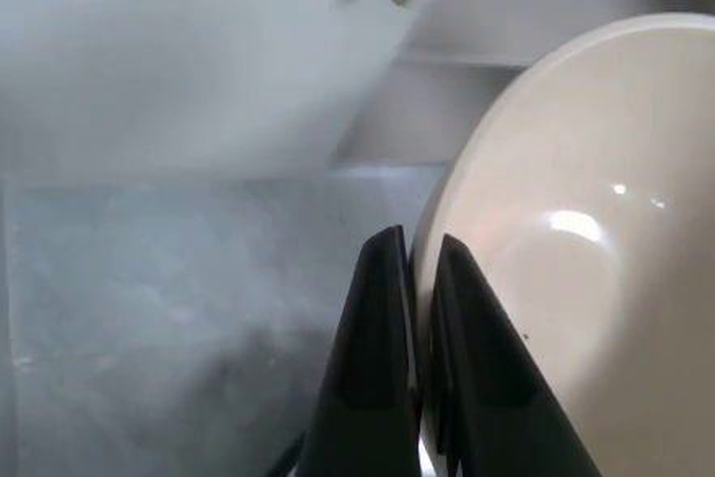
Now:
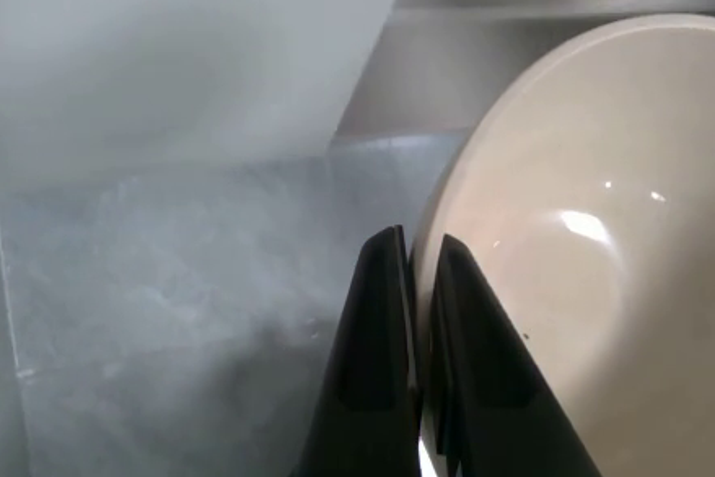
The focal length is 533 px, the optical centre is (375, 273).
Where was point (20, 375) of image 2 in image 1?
[16, 362]
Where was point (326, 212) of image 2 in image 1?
[316, 229]
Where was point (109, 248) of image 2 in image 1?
[113, 247]
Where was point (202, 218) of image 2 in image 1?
[201, 227]
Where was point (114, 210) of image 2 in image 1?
[120, 213]
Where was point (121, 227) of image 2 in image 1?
[125, 228]
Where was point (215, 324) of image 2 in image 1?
[207, 326]
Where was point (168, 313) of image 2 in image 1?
[163, 312]
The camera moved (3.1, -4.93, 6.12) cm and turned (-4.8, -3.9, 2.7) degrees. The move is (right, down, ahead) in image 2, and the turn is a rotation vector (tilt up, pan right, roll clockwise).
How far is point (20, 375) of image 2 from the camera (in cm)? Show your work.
Match in image 1: (16, 362)
Lens distortion: small
With the camera's turn undone = (16, 362) rotated by (4.8, 3.9, -2.7) degrees = (73, 329)
Disparity in x = 73 − 20 = 53 px
Pixels from centre = 73 − 375 = -302 px
Depth = (focal length × move right − pixels from centre × move ahead) ÷ disparity = (533 × 3.1 − (-302) × 6.12) ÷ 53 = (1652.3 − (-1848.24)) ÷ 53 = 3500.54 ÷ 53 = 66.0 cm
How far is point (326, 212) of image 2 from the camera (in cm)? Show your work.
Match in image 1: (316, 229)
Lens distortion: small
With the camera's turn undone = (316, 229) rotated by (4.8, 3.9, -2.7) degrees = (349, 186)
Disparity in y = 186 − 212 = -26 px
Pixels from centre = 186 − 273 = -87 px
Depth = (focal length × move down − pixels from centre × move ahead) ÷ disparity = (533 × (-4.93) − (-87) × 6.12) ÷ (-26) = (-2627.69 − (-532.44)) ÷ (-26) = -2095.25 ÷ (-26) = 80.6 cm
